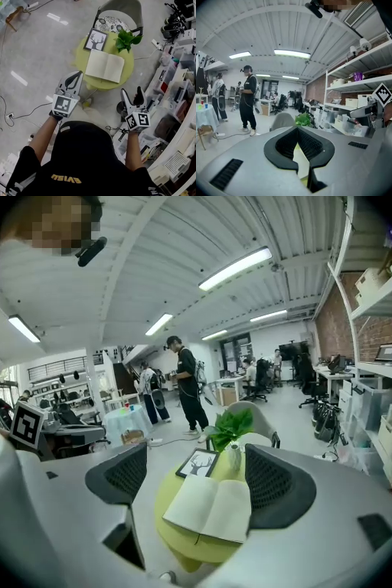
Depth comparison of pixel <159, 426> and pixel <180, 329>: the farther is pixel <180, 329>.
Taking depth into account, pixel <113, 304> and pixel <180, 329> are 2.87 metres apart.
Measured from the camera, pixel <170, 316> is 2.38 metres away.
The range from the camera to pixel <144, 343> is 4.41 metres.
